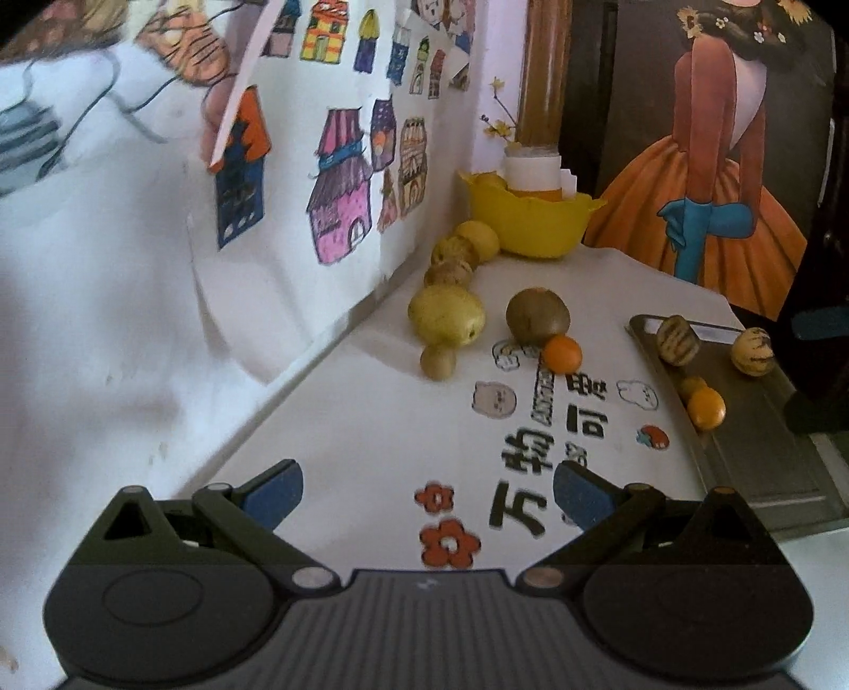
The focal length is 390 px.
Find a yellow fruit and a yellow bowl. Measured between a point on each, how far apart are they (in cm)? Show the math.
Yellow fruit: at (478, 233), depth ≈ 48.0 cm
Yellow bowl: at (535, 229), depth ≈ 48.6 cm
Offset in the image plane ≈ 7.8 cm
Depth offset = 48.6 - 48.0 = 0.6 cm
Straight-line distance = √(offset in the image plane² + depth offset²) = √(7.8² + 0.6²) = 7.8 cm
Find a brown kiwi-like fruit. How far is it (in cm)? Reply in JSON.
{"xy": [537, 315], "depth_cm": 32.0}
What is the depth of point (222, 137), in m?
0.140
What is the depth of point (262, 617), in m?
0.047
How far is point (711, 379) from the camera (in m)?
0.327
